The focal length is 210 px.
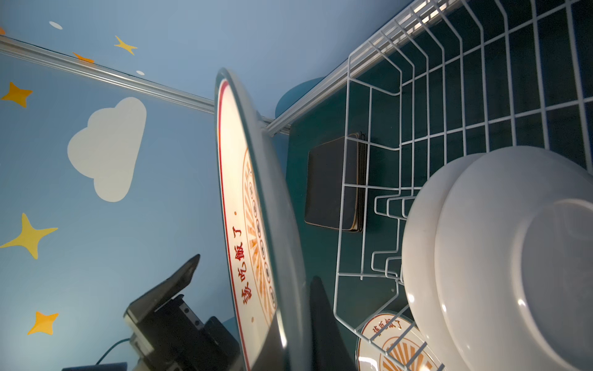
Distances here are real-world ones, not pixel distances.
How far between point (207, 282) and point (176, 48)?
2.230 feet

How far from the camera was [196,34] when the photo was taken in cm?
46.8

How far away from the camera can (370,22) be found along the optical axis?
1.315 feet

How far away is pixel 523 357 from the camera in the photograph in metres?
0.144

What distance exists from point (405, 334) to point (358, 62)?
44.5 centimetres

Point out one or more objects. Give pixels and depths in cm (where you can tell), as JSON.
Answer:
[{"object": "white wire dish rack", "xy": [350, 80]}, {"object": "round white plate", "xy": [244, 209], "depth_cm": 16.1}]

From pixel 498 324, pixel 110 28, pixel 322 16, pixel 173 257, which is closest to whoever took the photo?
pixel 498 324

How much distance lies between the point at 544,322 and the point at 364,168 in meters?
0.325

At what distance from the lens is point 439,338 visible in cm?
16.7

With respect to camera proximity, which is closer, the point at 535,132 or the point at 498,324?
the point at 498,324

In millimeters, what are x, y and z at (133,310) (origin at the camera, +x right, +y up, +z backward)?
(-171, -133, -217)

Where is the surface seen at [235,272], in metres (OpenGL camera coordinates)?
(-0.056, -0.084, -0.190)

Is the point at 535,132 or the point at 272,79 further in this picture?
the point at 272,79

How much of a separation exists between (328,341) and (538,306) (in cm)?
18.2

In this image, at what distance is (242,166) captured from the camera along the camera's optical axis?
0.494 feet

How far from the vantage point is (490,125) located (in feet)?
0.904

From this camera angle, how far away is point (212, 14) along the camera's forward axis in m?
0.418

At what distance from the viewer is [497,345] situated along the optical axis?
0.147 m
